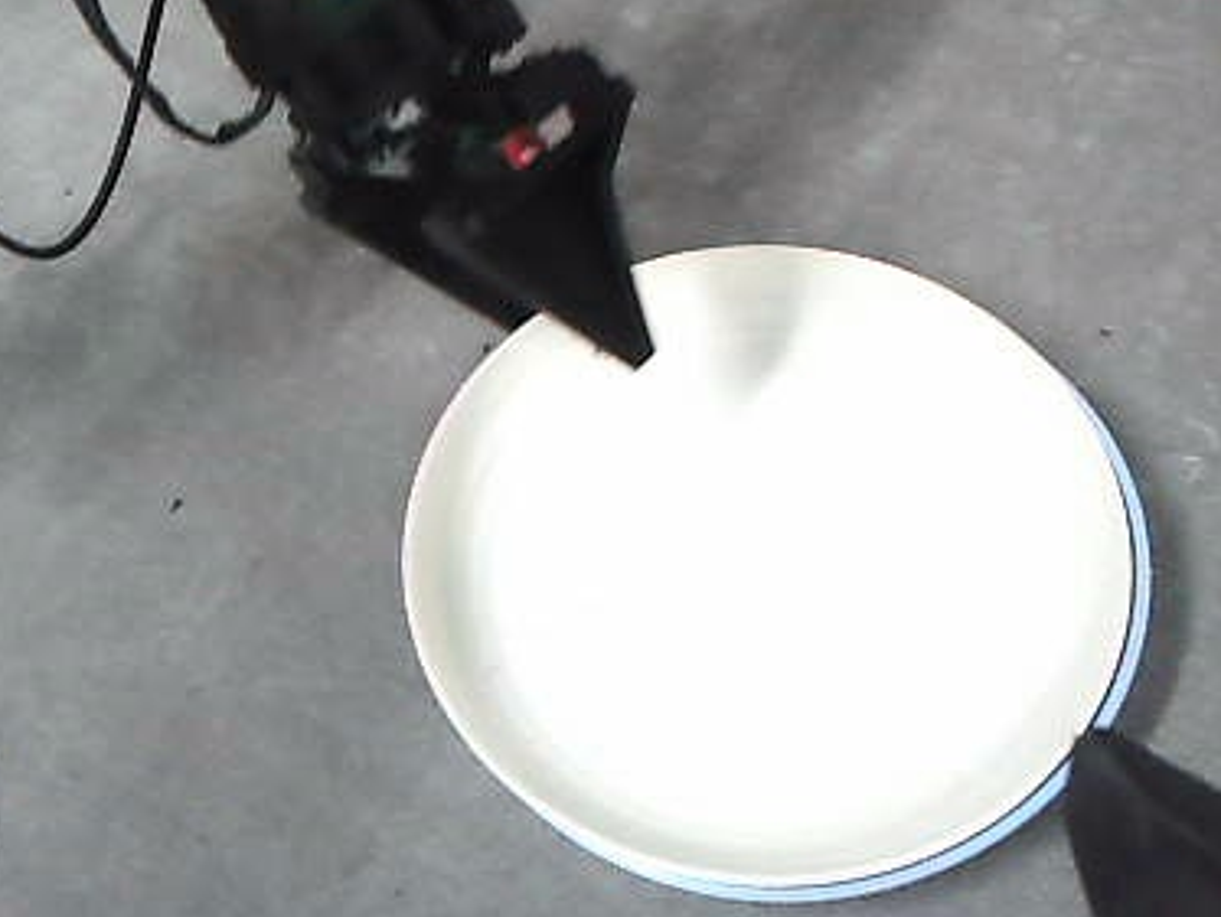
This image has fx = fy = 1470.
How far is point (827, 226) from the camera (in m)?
0.513
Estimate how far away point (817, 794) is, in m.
0.400
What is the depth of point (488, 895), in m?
0.411
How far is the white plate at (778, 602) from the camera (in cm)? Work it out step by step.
Real size ≈ 19.9 cm
Edge pixels: (535, 812), (1013, 334)
Size in pixels = √((1013 - 535)² + (812 - 334)²) = 676 px
Distance from the camera = focal length × real size / size in pixels = 1470 × 19.9 / 676 = 43.3 cm
